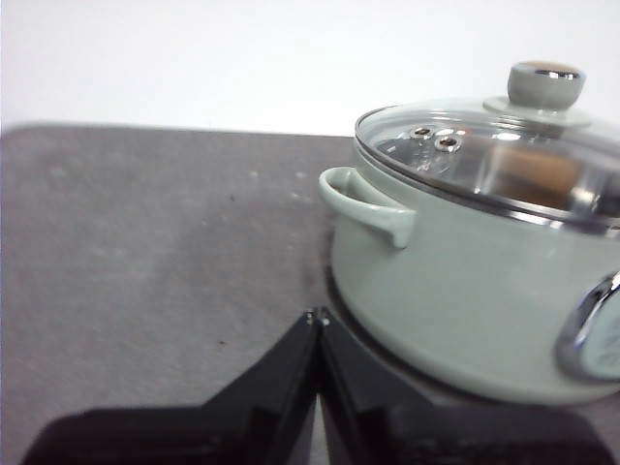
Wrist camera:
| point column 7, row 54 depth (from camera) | 65.5 centimetres |
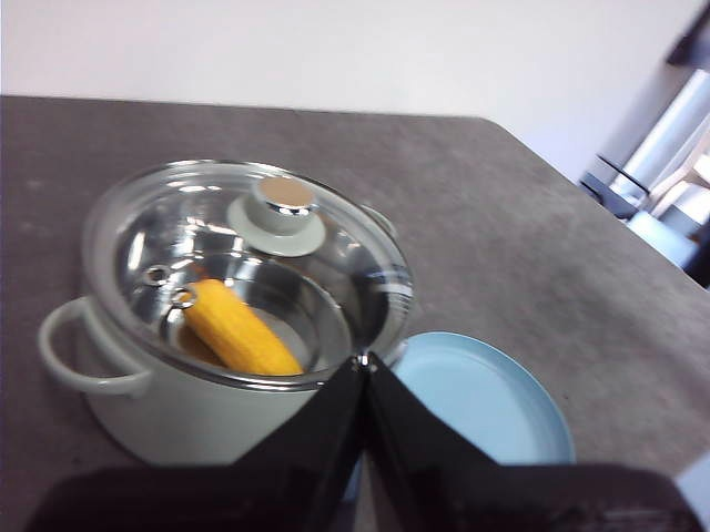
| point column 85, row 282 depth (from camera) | 30.4 centimetres |
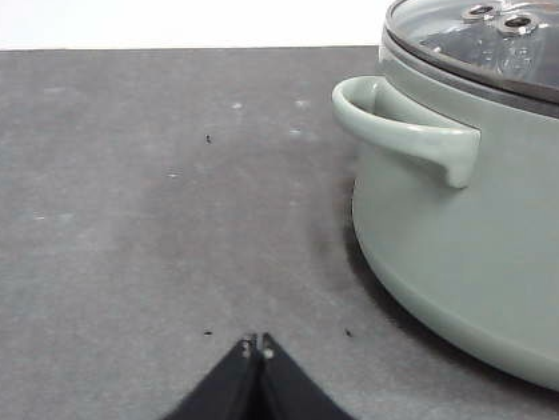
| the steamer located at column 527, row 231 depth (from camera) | 22.9 centimetres |
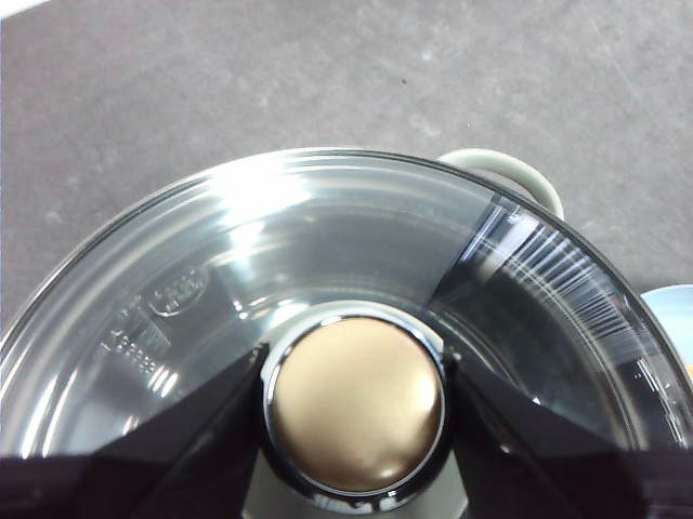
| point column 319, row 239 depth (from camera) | 21.7 centimetres |
